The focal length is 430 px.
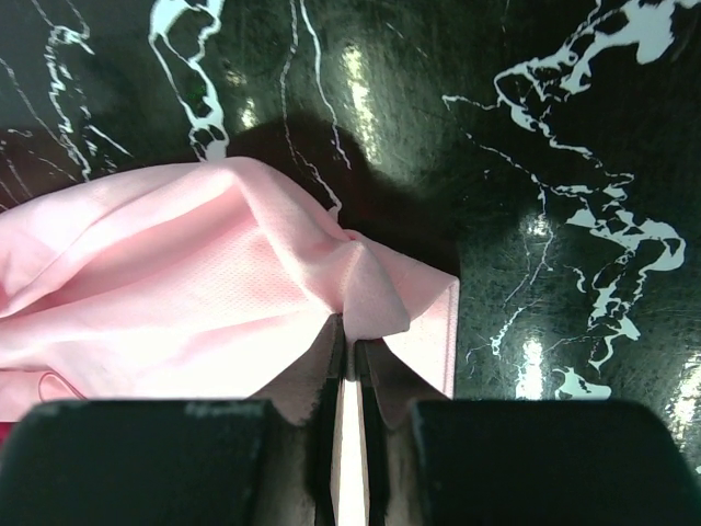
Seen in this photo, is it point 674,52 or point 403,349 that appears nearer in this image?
point 674,52

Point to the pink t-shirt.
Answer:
[197,286]

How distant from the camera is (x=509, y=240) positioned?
0.13 metres

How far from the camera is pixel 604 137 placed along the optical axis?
10.2 cm

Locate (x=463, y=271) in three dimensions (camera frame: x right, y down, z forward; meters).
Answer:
(0.036, 0.001, 0.142)

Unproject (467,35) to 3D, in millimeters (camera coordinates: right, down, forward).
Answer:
(26, -54, 99)

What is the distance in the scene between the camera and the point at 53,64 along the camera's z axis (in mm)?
151

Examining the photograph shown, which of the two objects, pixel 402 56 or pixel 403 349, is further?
pixel 403 349

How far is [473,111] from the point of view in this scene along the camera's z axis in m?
0.11

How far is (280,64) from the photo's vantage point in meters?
0.12

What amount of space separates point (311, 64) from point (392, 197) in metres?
0.04

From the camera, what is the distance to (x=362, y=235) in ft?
0.48

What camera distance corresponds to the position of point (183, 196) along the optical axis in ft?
0.52

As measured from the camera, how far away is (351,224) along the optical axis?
147 millimetres

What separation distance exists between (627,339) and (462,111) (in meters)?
0.09

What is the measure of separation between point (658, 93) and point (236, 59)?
108 mm

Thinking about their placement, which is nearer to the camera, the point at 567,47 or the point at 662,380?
the point at 567,47

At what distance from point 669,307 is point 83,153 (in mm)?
218
